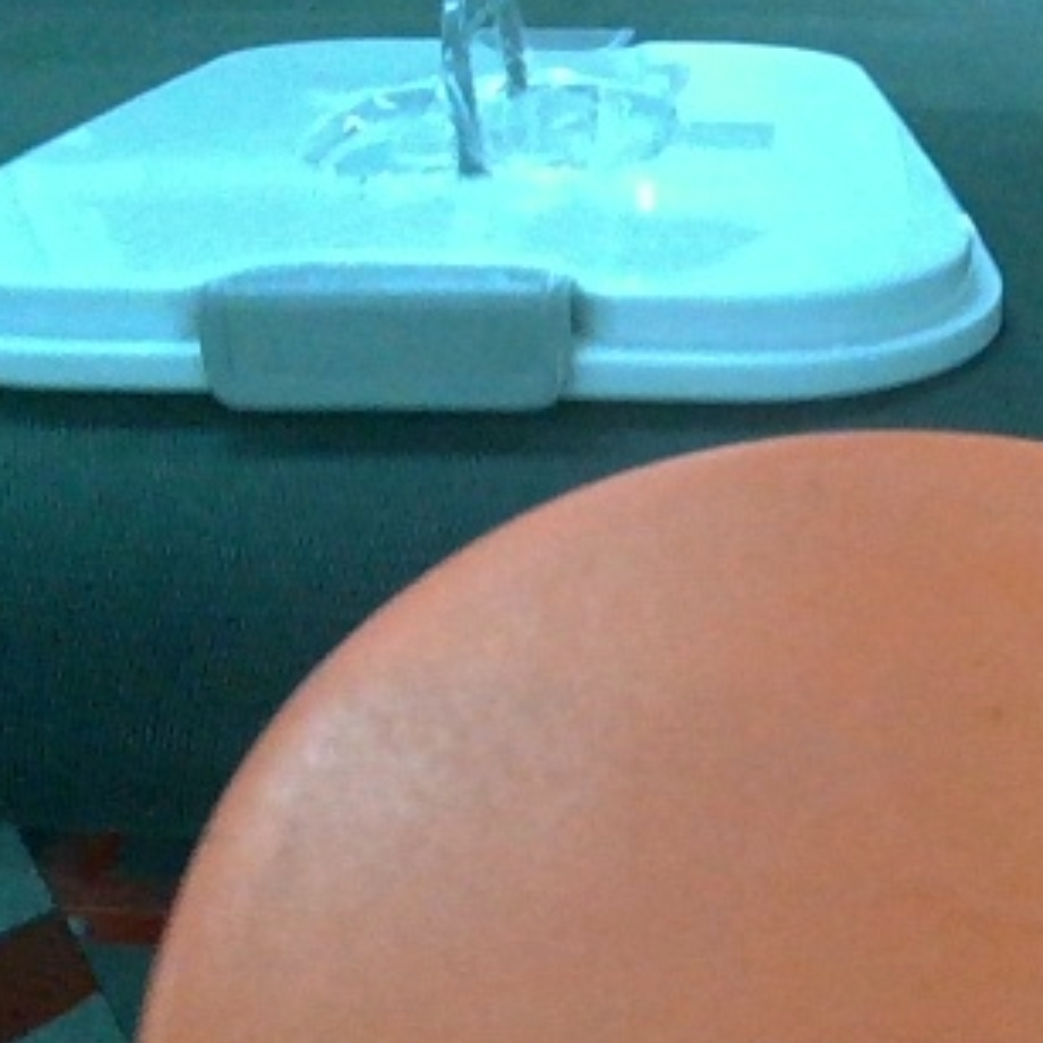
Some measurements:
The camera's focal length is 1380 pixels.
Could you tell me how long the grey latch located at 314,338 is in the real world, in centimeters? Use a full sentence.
The longest measurement of the grey latch located at 314,338 is around 6.7 centimeters.
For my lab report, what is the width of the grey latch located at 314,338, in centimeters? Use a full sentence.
The physical width of the grey latch located at 314,338 comes out to 2.6 centimeters.
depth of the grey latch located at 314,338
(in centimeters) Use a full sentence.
The estimated depth of the grey latch located at 314,338 from the camera is 24.7 centimeters.
